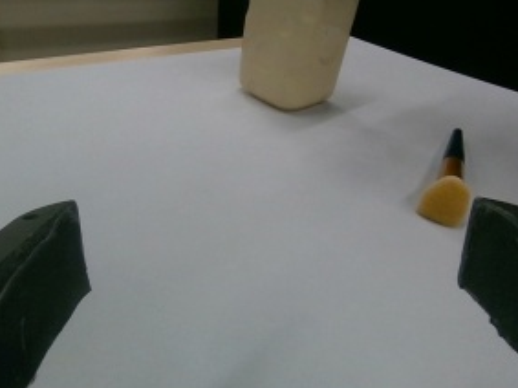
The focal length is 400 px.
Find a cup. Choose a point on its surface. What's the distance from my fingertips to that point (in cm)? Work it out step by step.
Where the fingertips would meet: at (266, 215), depth ≈ 11.4 cm
Cup: at (301, 13), depth ≈ 33.1 cm
Ahead = object depth - fingertip depth = 33.1 - 11.4 = 21.7 cm
Right of the fingertips ≈ 4.7 cm
Down from the fingertips ≈ -15.4 cm
Straight-line distance = √(ahead² + right² + down²) = √(21.7² + 4.7² + (-15.4)²) = 27.0 cm
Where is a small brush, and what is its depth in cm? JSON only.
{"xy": [443, 205], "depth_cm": 26.2}
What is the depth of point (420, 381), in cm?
16.9
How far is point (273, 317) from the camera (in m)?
0.187
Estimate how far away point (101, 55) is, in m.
0.489
